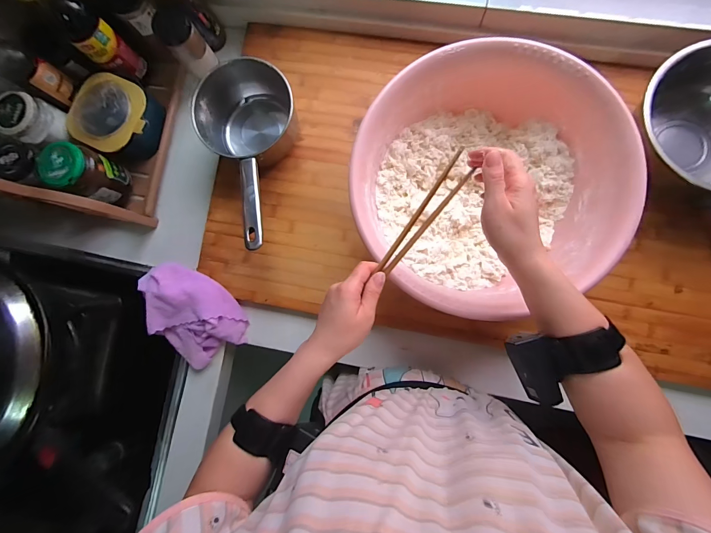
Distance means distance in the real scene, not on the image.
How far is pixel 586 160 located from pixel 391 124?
10.89 inches

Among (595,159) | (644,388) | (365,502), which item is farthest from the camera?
(595,159)

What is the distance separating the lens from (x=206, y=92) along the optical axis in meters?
0.499

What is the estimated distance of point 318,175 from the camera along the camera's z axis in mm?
558

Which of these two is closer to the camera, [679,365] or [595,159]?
[595,159]

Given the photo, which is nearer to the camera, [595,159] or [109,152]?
[595,159]

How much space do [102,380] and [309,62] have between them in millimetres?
619

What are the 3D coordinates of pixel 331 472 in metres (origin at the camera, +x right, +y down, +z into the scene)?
(-0.018, 0.148, 0.240)

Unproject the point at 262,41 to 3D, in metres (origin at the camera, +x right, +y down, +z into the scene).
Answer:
(-0.163, -0.395, 0.587)

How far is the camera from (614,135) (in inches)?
16.68

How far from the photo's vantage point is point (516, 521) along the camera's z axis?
20.5 cm

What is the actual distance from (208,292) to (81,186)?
0.238 metres

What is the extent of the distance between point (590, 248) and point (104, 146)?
0.716 m

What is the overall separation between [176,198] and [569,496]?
0.647 m

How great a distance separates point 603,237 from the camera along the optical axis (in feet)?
1.403

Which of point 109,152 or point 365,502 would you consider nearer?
point 365,502

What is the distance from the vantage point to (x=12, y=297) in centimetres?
38.9

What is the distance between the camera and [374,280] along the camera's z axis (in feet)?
1.203

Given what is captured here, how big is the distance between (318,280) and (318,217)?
0.347 ft

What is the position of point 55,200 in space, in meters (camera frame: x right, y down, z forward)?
(-0.411, -0.091, 0.459)

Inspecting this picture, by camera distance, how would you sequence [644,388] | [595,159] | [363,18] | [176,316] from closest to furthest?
[644,388], [595,159], [176,316], [363,18]

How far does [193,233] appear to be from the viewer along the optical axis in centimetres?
61.6

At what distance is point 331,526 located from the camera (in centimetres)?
19.9
